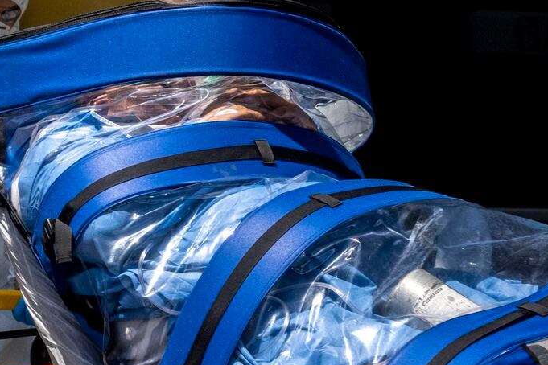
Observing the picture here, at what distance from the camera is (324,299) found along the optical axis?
5.12ft

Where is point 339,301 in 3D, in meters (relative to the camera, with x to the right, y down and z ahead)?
(0.09, 0.16, 1.57)

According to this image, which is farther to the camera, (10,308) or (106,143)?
(10,308)

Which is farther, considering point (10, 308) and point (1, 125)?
point (10, 308)

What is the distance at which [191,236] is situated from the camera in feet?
5.50

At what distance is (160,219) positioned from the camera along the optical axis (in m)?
1.72

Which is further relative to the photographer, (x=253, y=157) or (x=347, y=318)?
(x=253, y=157)

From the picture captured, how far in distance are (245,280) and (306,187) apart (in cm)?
22

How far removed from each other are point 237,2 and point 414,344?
778mm

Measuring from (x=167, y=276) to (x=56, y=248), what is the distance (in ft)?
0.61

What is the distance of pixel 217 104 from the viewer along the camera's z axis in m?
1.94

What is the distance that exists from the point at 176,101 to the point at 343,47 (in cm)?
34

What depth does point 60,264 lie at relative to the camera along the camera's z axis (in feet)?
5.86

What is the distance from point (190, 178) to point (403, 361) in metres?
0.51

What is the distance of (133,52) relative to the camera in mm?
1936

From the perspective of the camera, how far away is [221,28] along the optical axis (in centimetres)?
194

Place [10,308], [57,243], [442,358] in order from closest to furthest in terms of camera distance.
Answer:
[442,358], [57,243], [10,308]

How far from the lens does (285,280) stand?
1.58 m

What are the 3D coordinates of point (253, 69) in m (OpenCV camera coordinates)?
(-0.03, -0.19, 1.95)

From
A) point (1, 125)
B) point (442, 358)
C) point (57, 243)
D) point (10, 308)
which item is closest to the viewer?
point (442, 358)

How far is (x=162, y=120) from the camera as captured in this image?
1917 mm

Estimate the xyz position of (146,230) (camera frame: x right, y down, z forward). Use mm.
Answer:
(-188, 70, 1709)

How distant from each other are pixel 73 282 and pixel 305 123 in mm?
499
